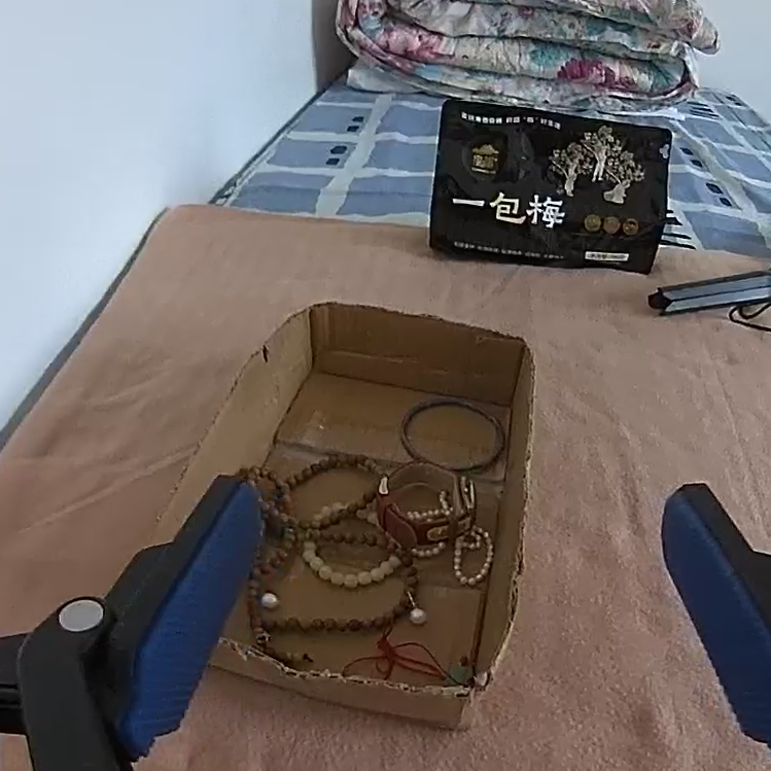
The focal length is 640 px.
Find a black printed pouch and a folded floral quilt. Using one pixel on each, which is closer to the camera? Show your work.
Black printed pouch: pixel (549, 197), depth ≈ 60.9 cm
Folded floral quilt: pixel (525, 16), depth ≈ 110.6 cm
Depths: 60.9 < 110.6
Answer: black printed pouch
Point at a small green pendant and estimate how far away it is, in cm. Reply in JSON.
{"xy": [411, 661], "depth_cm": 28.9}
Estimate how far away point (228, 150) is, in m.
0.81
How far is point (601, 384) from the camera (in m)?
0.49
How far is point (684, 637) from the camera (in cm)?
31.0
